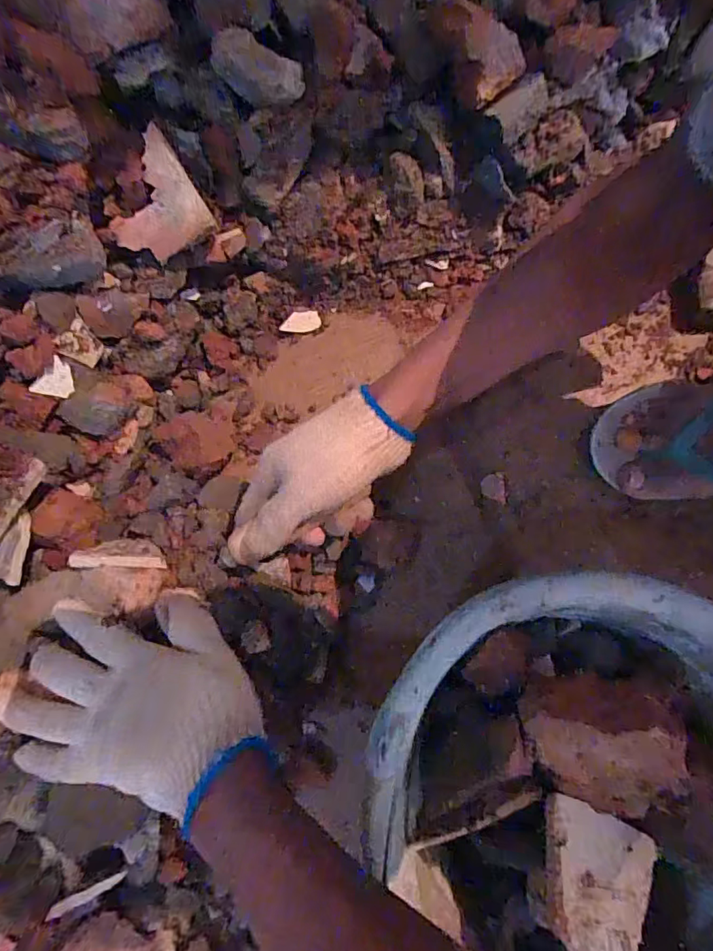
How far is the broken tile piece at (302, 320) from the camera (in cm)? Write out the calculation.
Opposite edges: (278, 328), (322, 323)
Actual size: about 4.4 cm
Size in the image = sqrt((322 - 278)^2 + (328 - 323)^2) = 44 px
Focal length: about 500 px
Depth = focal length * actual size / size in the image = 500 * 4.4 / 44 = 50.0 cm
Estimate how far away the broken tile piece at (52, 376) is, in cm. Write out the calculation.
Opposite edges: (59, 356), (29, 392)
Actual size: about 3.7 cm
Size in the image = sqrt((59 - 29)^2 + (392 - 356)^2) = 47 px
Depth = focal length * actual size / size in the image = 500 * 3.7 / 47 = 39.4 cm
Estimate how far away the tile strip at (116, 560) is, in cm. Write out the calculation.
Opposite edges: (67, 560), (165, 560)
Actual size: about 7.8 cm
Size in the image = 165 - 67 = 98 px
Depth = focal length * actual size / size in the image = 500 * 7.8 / 98 = 39.8 cm
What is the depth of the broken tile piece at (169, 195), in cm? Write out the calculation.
Opposite edges: (147, 126), (212, 232)
Actual size: about 9.7 cm
Size in the image = sqrt((212 - 147)^2 + (232 - 126)^2) = 124 px
Depth = focal length * actual size / size in the image = 500 * 9.7 / 124 = 39.1 cm
